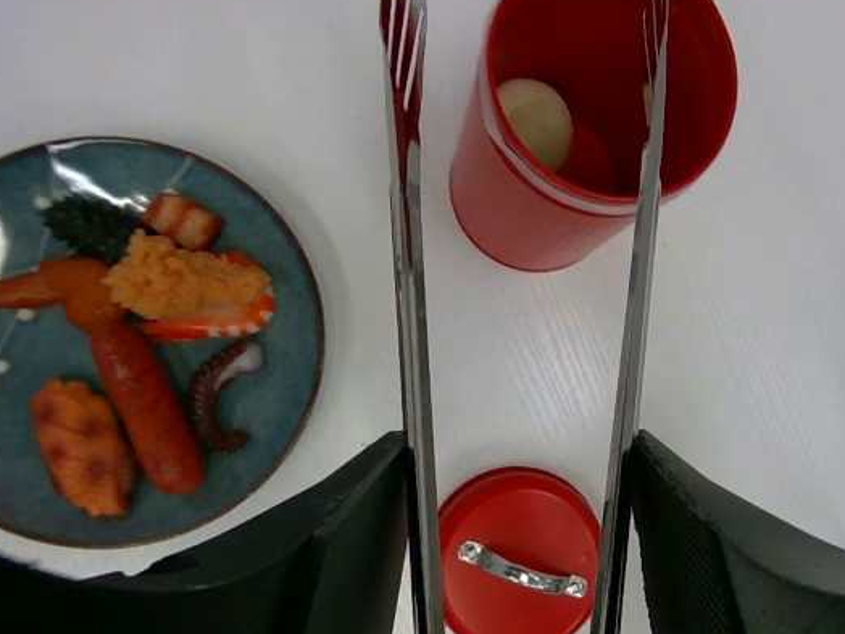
The straight-line distance between the gripper tips and the food at (x=87, y=454) is 27.1 centimeters.
The remaining forward travel before the fingers are even with the dark blue-grey plate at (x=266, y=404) is 12.2 centimeters.
I need to move sideways to line up with the dark blue-grey plate, and the move is 13.7 centimeters to the left.
